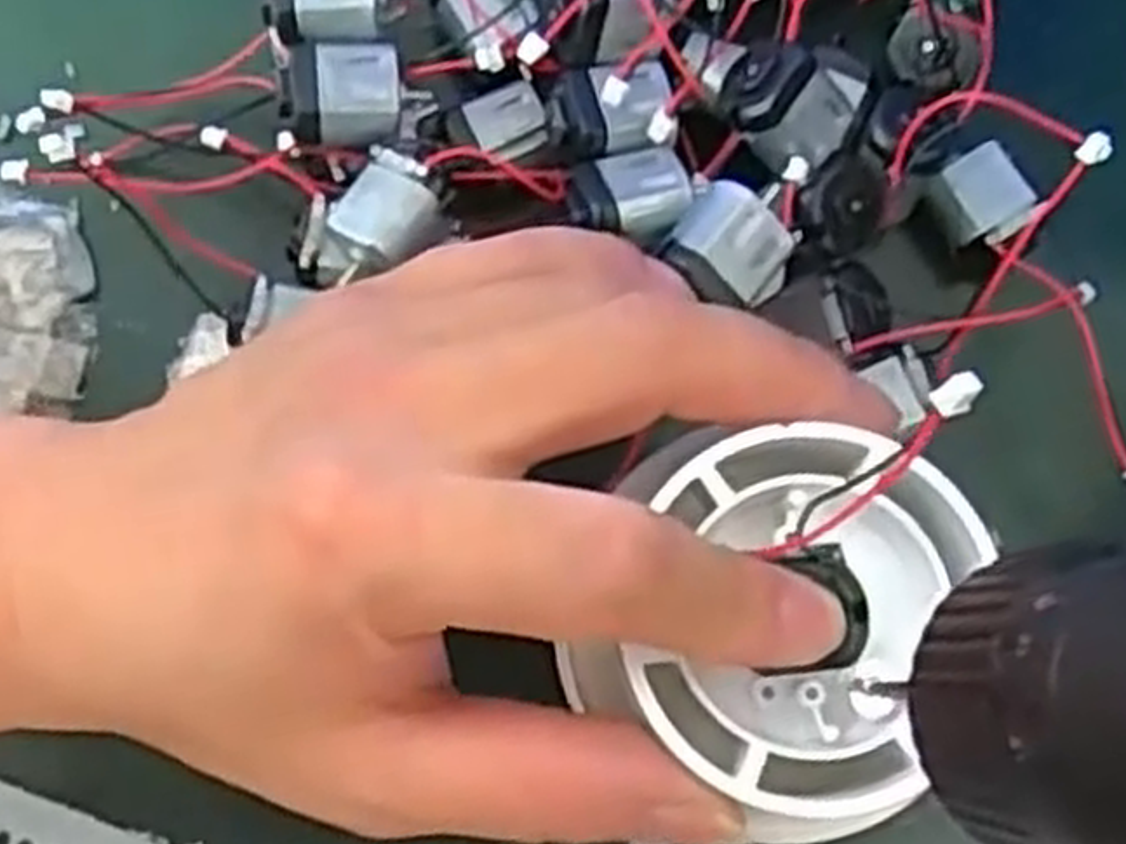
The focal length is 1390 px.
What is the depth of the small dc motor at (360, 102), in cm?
27.2
